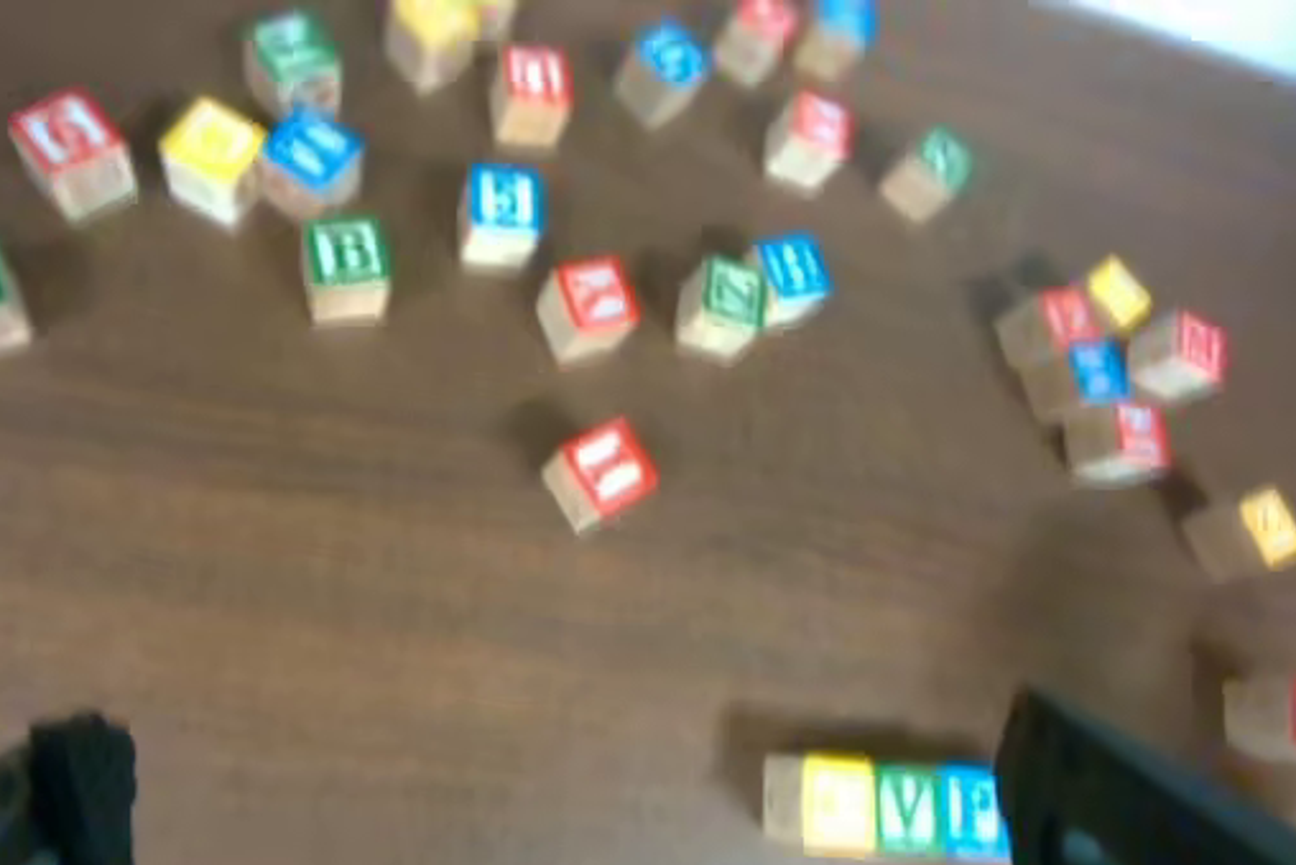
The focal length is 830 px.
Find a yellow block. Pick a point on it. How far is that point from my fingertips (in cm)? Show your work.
Where the fingertips would meet: at (530, 754), depth ≈ 9.5 cm
Yellow block: at (213, 141), depth ≈ 32.4 cm
Ahead = object depth - fingertip depth = 32.4 - 9.5 = 22.9 cm
Right of the fingertips ≈ -12.7 cm
Down from the fingertips ≈ -16.0 cm
Straight-line distance = √(ahead² + right² + down²) = √(22.9² + (-12.7)² + (-16.0)²) = 30.7 cm
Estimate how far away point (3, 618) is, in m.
0.280
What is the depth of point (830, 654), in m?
0.357
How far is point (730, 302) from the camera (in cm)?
36.6
